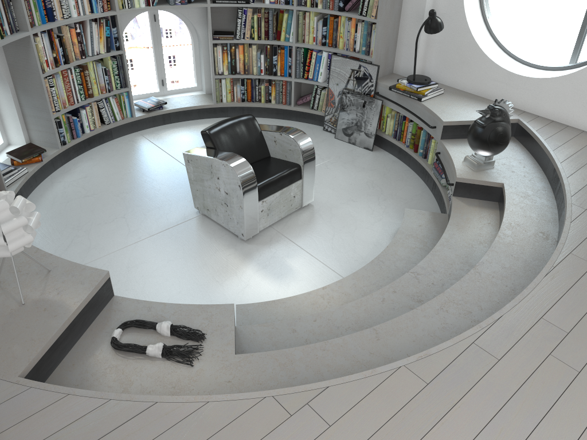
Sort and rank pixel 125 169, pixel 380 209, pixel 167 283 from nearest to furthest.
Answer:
pixel 167 283
pixel 380 209
pixel 125 169

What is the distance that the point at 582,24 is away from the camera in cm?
1882

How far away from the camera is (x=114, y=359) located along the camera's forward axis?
240 centimetres

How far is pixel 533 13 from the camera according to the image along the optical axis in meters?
21.7

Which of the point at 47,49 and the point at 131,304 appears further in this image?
the point at 47,49

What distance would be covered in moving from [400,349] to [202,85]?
4600 mm

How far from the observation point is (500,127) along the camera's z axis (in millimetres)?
3807

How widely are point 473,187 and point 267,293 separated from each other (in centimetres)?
179

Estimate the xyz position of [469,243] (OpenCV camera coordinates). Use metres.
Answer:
(1.22, 0.27, 3.51)

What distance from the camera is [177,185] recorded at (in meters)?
4.72

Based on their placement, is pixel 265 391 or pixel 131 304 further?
pixel 131 304

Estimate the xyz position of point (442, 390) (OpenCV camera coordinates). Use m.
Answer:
(0.61, 0.77, 2.10)

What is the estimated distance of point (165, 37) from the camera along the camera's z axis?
3068cm

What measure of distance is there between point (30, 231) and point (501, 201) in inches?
124

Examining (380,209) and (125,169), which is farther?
(125,169)

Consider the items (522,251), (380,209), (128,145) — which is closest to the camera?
(522,251)

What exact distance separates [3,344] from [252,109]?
420 cm

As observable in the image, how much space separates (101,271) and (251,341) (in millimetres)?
874

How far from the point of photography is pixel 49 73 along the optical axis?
4.57m

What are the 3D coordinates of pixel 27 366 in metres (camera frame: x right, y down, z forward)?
(-1.13, 0.69, 2.15)

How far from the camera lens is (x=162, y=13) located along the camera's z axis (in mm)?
30077

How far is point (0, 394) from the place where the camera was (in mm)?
2031

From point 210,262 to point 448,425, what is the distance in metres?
2.25
